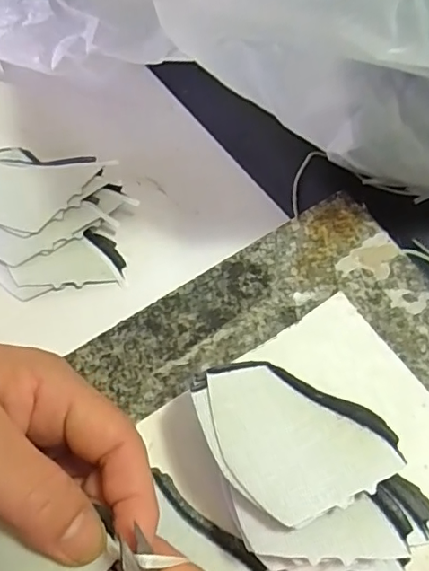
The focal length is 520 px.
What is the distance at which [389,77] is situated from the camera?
303 mm

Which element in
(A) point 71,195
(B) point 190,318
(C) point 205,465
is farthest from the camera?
(A) point 71,195

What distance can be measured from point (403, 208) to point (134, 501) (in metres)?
0.277

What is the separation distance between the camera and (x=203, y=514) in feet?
0.844

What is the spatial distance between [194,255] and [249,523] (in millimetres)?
183

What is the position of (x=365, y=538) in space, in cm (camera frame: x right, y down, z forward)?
(6.4, 10.7, 21.7)

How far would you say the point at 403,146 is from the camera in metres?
0.302

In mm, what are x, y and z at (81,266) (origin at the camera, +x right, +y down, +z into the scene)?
(-86, -12, 337)

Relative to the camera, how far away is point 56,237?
33.9cm

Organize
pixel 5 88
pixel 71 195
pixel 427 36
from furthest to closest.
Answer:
1. pixel 5 88
2. pixel 71 195
3. pixel 427 36

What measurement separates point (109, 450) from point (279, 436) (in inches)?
2.90

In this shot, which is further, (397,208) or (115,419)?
(397,208)

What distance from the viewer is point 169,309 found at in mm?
301

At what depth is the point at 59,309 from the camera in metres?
0.338

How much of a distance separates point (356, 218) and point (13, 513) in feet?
0.822

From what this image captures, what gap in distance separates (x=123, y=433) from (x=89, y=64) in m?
0.288

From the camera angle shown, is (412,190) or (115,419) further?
(412,190)

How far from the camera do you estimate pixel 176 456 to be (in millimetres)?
268

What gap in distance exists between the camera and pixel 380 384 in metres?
0.282

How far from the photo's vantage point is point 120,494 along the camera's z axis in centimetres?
18.3

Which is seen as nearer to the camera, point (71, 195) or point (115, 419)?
point (115, 419)

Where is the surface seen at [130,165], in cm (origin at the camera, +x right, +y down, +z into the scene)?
(-6.0, -8.5, 37.3)

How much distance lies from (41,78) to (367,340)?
0.302m
